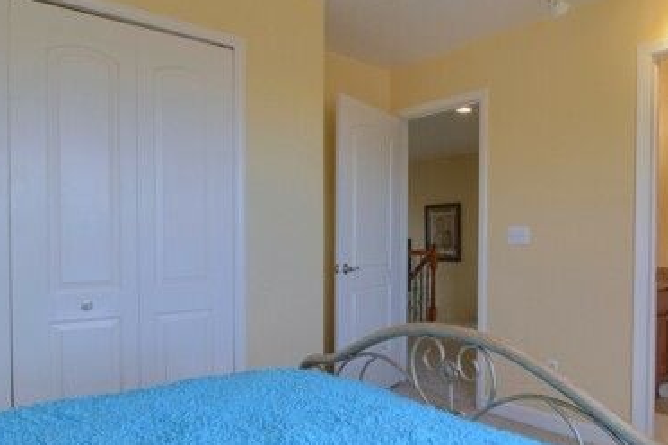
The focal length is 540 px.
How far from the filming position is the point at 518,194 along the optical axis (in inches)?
123

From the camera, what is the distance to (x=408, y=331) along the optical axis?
153 cm

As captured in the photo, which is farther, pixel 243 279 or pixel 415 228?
pixel 415 228

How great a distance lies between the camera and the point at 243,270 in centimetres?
269

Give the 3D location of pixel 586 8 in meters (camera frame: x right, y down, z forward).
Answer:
(1.36, -1.15, 2.85)

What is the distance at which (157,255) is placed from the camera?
2.48m

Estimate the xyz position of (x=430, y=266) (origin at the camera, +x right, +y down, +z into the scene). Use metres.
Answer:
(1.13, 0.52, 6.19)

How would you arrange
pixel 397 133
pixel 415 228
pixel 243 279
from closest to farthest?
pixel 243 279 < pixel 397 133 < pixel 415 228

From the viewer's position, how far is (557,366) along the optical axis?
113 inches

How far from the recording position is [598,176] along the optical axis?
2.73 metres

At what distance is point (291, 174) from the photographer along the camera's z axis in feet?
9.45

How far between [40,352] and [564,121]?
2.73 metres

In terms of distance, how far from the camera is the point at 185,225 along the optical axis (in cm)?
256

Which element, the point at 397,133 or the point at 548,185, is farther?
the point at 397,133

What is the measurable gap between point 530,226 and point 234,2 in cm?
196

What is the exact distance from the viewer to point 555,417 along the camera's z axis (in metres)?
2.89

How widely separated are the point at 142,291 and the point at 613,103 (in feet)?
8.07

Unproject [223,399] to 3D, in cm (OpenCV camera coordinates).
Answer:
(-26, 43, 132)

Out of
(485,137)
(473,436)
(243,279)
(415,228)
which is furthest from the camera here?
(415,228)

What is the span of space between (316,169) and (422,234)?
16.6ft

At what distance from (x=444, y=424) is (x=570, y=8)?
2.59 meters

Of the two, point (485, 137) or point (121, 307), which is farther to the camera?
point (485, 137)

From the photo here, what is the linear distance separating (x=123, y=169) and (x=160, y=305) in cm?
60
